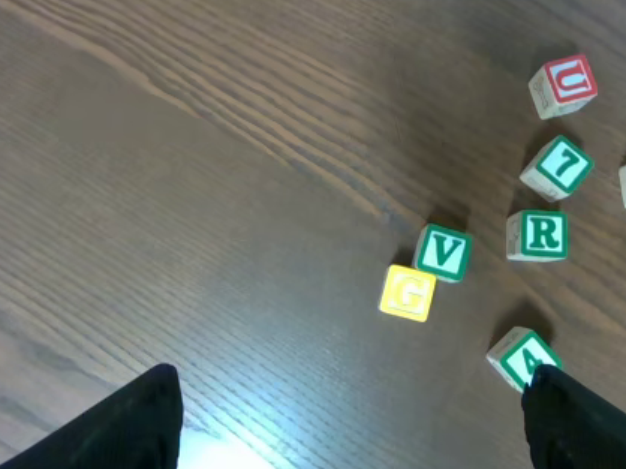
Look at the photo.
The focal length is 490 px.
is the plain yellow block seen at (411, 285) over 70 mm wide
No.
